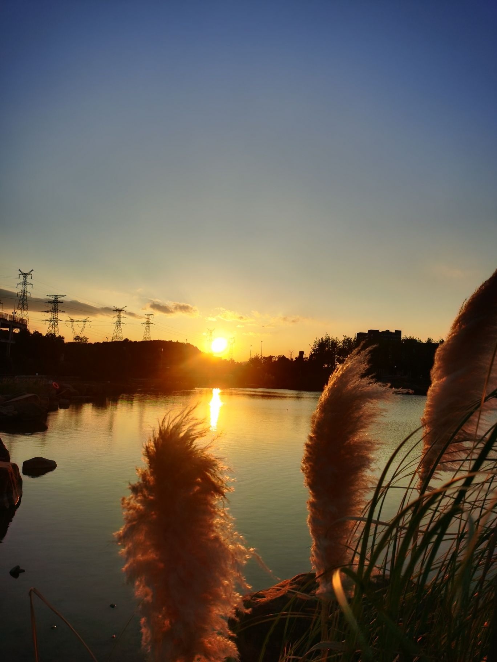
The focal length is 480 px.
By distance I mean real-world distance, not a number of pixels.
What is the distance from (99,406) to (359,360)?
3732 cm

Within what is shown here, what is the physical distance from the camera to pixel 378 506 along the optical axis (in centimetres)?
916

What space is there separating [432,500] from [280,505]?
11070mm

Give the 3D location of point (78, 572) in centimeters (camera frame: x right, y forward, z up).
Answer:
(-276, 777, -392)

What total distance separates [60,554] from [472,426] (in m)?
8.59

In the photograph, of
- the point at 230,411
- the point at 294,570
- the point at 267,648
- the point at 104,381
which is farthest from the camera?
the point at 104,381

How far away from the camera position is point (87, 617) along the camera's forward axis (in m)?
6.38

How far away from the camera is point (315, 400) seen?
5588 centimetres

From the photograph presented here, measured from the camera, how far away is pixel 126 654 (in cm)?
543

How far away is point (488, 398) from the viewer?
4.39 ft

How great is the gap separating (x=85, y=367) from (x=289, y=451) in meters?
58.1

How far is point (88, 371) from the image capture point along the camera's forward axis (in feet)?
233

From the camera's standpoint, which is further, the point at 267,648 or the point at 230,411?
the point at 230,411

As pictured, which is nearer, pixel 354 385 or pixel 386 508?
pixel 354 385

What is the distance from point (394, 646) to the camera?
42.7 inches

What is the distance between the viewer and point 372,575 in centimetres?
199

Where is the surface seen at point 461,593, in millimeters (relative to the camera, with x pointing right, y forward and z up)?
(409, 920, -504)

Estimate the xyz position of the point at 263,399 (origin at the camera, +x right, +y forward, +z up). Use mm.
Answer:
(1632, 53156, -7638)

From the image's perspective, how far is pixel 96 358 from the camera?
74.1 metres

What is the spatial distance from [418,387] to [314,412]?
70.5 m

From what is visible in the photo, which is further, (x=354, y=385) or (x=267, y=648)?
(x=267, y=648)

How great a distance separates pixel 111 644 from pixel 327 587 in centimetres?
523

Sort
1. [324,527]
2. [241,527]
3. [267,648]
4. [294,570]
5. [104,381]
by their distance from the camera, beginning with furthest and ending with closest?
[104,381]
[241,527]
[294,570]
[267,648]
[324,527]
